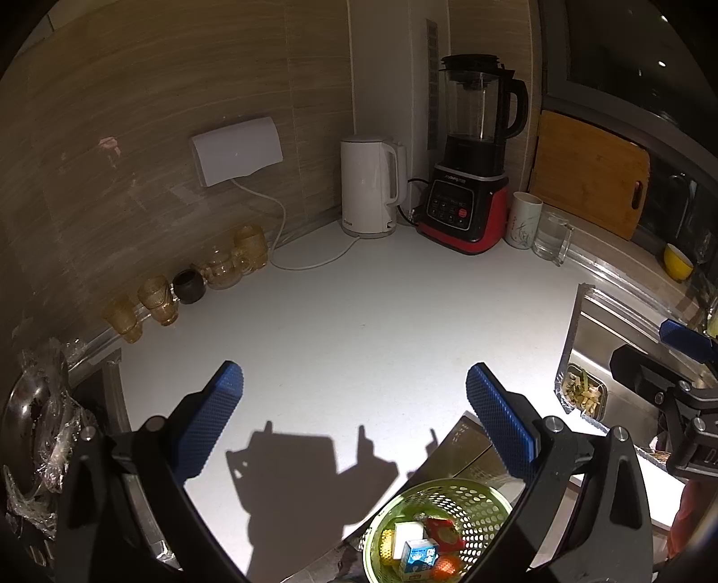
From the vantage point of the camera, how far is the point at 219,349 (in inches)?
17.23

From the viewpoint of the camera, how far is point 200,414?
0.240 ft

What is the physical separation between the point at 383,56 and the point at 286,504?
898mm

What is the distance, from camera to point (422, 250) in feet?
2.132

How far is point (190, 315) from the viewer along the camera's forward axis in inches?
20.00

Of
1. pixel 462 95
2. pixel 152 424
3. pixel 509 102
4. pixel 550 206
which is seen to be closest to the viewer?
pixel 152 424

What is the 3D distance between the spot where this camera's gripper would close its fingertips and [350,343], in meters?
0.312

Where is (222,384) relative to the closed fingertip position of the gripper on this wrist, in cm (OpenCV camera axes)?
(-4.9, 0.0, -4.0)

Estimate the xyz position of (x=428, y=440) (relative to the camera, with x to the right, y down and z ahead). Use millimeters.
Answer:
(94, 187, 304)

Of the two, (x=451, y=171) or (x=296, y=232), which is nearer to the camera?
(x=451, y=171)

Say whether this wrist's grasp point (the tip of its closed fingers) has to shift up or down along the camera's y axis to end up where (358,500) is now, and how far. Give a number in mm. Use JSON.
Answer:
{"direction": "down", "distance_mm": 203}

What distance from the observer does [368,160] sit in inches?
22.75

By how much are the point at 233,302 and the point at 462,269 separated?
0.497m

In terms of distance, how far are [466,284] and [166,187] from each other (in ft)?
2.135

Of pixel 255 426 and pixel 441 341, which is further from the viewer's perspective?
pixel 441 341

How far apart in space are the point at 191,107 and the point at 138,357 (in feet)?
1.678

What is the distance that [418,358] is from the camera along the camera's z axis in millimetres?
408

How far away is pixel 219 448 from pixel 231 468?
0.116 feet

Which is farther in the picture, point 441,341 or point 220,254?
point 220,254

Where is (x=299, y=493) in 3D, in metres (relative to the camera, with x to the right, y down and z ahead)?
(-0.063, 0.237, 0.256)

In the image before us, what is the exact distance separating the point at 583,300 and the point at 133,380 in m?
0.951

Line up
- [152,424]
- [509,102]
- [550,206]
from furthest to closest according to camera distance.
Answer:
[550,206], [509,102], [152,424]

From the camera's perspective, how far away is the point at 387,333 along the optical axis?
0.452 metres

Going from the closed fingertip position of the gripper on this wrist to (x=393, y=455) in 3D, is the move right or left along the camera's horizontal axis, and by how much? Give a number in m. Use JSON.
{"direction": "right", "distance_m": 0.048}

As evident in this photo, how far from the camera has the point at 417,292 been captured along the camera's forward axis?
0.529m

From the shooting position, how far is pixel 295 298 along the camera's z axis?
1.752 ft

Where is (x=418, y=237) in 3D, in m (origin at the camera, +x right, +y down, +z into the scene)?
(0.168, -0.141, 0.699)
